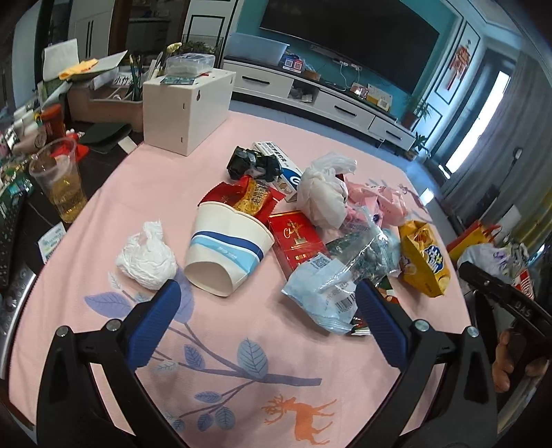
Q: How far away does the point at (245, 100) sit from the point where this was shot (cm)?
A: Maybe 164.5 cm.
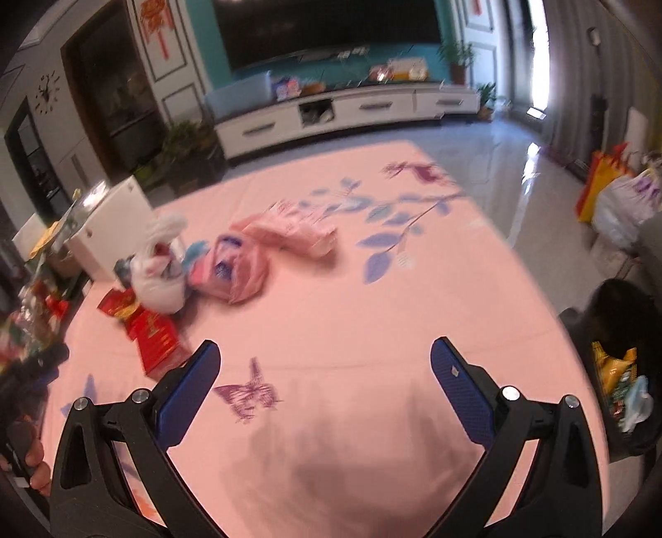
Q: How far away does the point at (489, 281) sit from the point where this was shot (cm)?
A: Maybe 21.6 cm.
